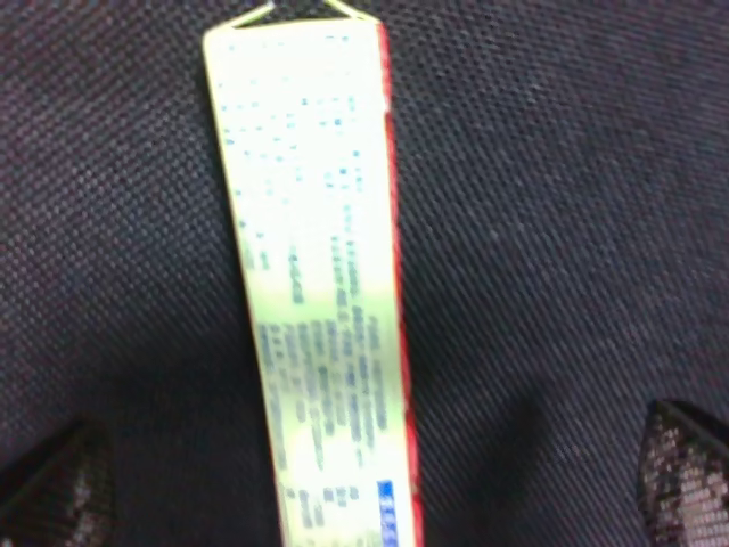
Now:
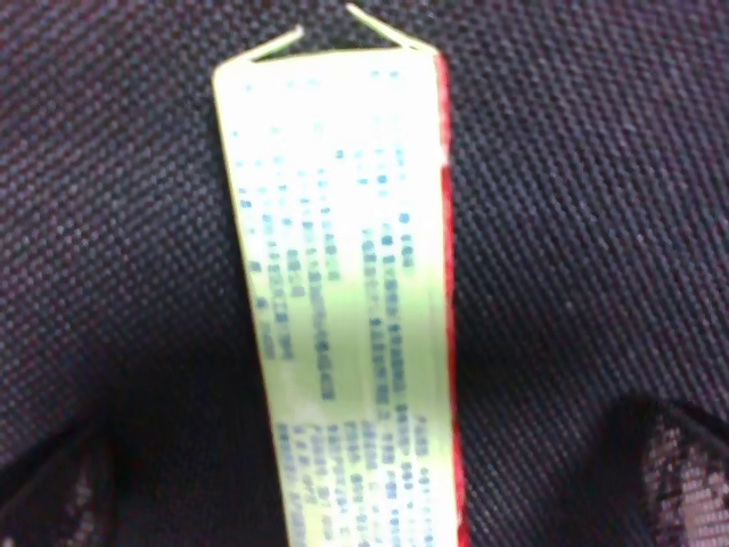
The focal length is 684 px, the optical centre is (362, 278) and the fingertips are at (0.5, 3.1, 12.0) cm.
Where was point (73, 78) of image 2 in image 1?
[87, 43]
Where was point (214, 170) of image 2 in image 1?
[202, 120]
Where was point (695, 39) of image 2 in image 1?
[585, 14]
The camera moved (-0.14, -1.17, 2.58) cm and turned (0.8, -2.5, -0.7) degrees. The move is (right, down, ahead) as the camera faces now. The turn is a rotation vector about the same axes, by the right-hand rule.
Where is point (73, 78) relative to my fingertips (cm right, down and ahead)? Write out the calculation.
Match in image 1: (87, 43)
Lens distortion: small
With the camera's turn undone = (87, 43) rotated by (-0.8, 2.5, 0.7) degrees = (125, 54)
Disparity in x = 125 - 73 = 52 px
Pixels from centre = 125 - 362 = -237 px
Depth = (focal length * move right - pixels from centre * move ahead) / disparity = (684 * (-0.14) - (-237) * 2.58) / 52 = (-95.76 - (-611.46)) / 52 = 515.7 / 52 = 9.9 cm
Right of the camera = (x - centre x) * depth / focal length = (73 - 362) * 9.9 / 684 = -4.2 cm
Down from the camera = (y - centre y) * depth / focal length = (78 - 278) * 9.9 / 684 = -2.9 cm
From the fingertips = (right, down, depth) - fingertips = (-4.2, -2.9, 9.9) - (0.5, 3.1, 12.0) = (-4.7, -6.0, -2.1) cm
Between the fingers? no
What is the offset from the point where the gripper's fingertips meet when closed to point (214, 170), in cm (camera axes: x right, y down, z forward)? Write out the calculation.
Match in image 1: (202, 120)
Lens distortion: small
With the camera's turn undone = (202, 120) rotated by (-0.8, 2.5, 0.7) degrees = (235, 130)
Disparity in y = 130 - 170 = -40 px
Pixels from centre = 130 - 278 = -148 px
Depth = (focal length * move down - pixels from centre * move ahead) / disparity = (684 * (-1.17) - (-148) * 2.58) / (-40) = (-800.28 - (-381.84)) / (-40) = -418.44 / (-40) = 10.5 cm
Right of the camera = (x - centre x) * depth / focal length = (214 - 362) * 10.5 / 684 = -2.3 cm
Down from the camera = (y - centre y) * depth / focal length = (170 - 278) * 10.5 / 684 = -1.7 cm
From the fingertips = (right, down, depth) - fingertips = (-2.3, -1.7, 10.5) - (0.5, 3.1, 12.0) = (-2.8, -4.8, -1.5) cm
Between the fingers? no
